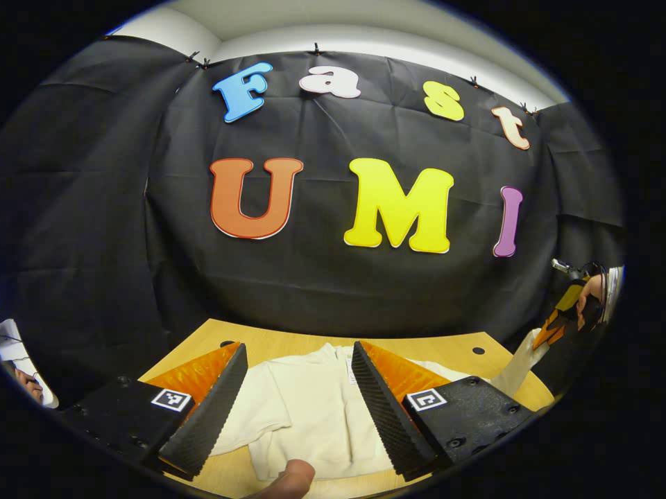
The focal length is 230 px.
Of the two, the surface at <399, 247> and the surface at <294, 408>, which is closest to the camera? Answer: surface at <294, 408>
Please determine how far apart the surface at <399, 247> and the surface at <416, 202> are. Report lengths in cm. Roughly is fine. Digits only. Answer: 16
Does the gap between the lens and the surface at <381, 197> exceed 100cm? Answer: no
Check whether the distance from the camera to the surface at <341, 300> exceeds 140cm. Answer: no
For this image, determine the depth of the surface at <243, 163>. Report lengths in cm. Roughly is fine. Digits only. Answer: 62
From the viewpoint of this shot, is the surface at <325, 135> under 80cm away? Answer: yes
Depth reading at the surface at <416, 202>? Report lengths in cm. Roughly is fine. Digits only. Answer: 62
